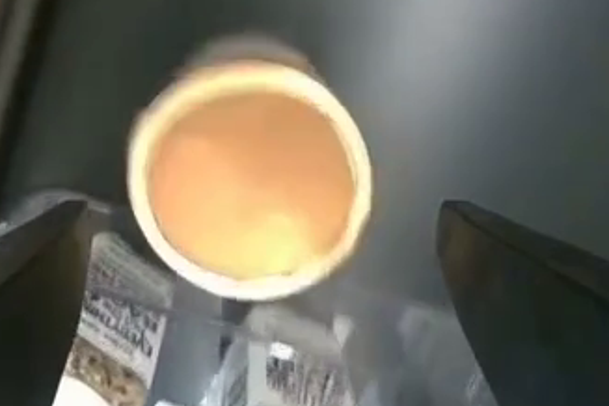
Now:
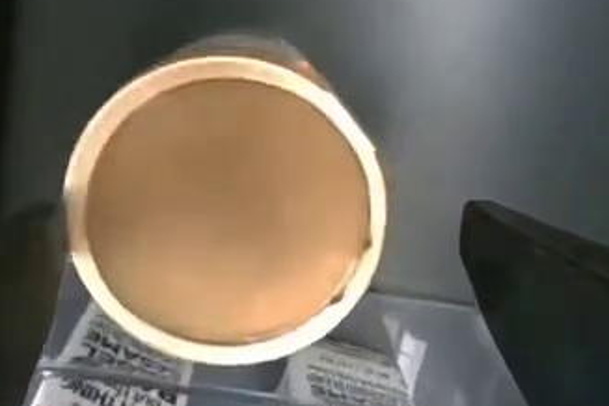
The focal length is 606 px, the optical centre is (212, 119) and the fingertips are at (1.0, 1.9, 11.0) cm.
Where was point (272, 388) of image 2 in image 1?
[240, 320]
